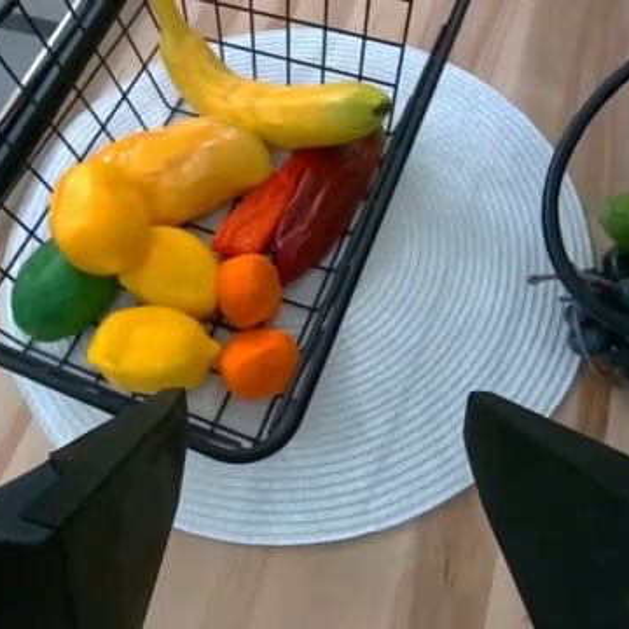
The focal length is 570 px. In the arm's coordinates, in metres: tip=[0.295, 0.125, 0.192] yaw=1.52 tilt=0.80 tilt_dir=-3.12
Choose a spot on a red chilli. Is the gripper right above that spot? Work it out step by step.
Red chilli: pixel (310, 193)
Going straight down, the gripper lands at: (338, 525)
Error right in the picture ≈ -0.009 m
Error up in the picture ≈ 0.186 m
Picture right, in the arm's axes = (cos(yaw), sin(yaw)) = (cos(1.52), sin(1.52)) = (0.051, 0.999)
Picture up, in the arm's axes = (-sin(yaw), cos(yaw)) = (-0.999, 0.051)
Move = error right × picture right + error up × picture up = -0.009 × (0.051, 0.999) + 0.186 × (-0.999, 0.051) = (-0.186, 0.000) m
Goal = tip + move = (0.295, 0.125) + (-0.186, 0.000) = (0.109, 0.125) m
Length of the move = √((-0.186)² + 0.000²) = 0.186 m
Lined up (within 0.02 m)? 0.186 ≥ 0.02, so no
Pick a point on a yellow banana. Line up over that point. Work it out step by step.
Yellow banana: pixel (268, 96)
Going straight down, the gripper lands at: (338, 525)
Error right in the picture ≈ -0.032 m
Error up in the picture ≈ 0.238 m
Picture right, in the arm's axes = (cos(yaw), sin(yaw)) = (cos(1.52), sin(1.52)) = (0.051, 0.999)
Picture up, in the arm's axes = (-sin(yaw), cos(yaw)) = (-0.999, 0.051)
Move = error right × picture right + error up × picture up = -0.032 × (0.051, 0.999) + 0.238 × (-0.999, 0.051) = (-0.239, -0.020) m
Goal = tip + move = (0.295, 0.125) + (-0.239, -0.020) = (0.056, 0.105) m
Length of the move = √((-0.239)² + (-0.020)²) = 0.240 m
Lined up before the move (within 0.02 m)? 0.240 ≥ 0.02, so no
